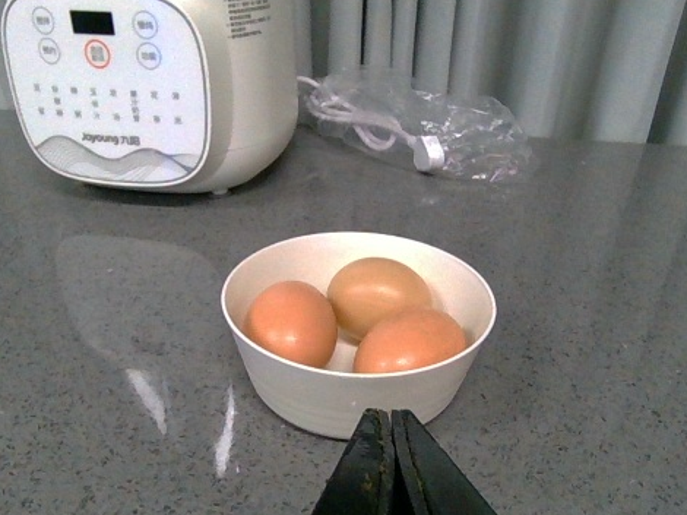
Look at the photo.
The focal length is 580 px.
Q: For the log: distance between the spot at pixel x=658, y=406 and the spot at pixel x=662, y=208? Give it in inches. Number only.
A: 10.7
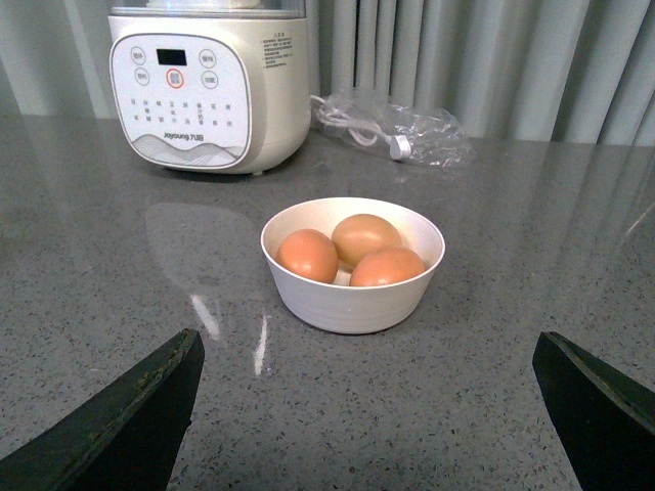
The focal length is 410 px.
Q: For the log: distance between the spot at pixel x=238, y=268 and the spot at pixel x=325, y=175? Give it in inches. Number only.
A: 8.5
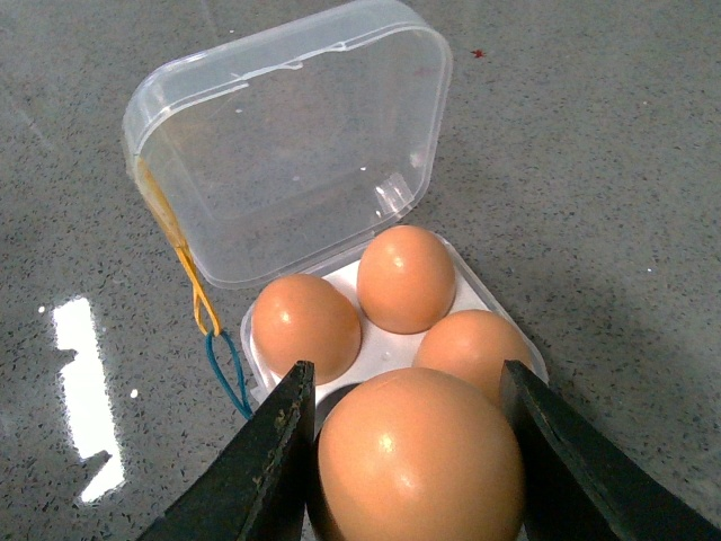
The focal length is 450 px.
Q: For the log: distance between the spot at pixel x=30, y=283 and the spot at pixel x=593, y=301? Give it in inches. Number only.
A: 12.0
